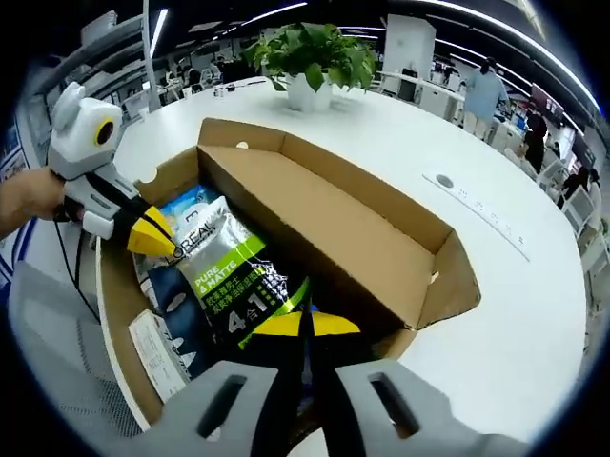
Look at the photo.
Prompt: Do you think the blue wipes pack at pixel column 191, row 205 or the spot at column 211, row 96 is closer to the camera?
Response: The blue wipes pack at pixel column 191, row 205.

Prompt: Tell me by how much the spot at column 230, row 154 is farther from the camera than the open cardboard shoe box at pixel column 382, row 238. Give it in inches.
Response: 1.8 in.

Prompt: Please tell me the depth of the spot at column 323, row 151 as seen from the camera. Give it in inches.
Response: 10.8 in.

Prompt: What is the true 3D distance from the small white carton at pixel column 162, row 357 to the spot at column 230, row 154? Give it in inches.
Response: 8.7 in.

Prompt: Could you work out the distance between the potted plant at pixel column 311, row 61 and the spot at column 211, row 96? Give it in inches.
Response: 32.3 in.

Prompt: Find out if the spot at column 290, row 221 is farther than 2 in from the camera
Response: Yes.

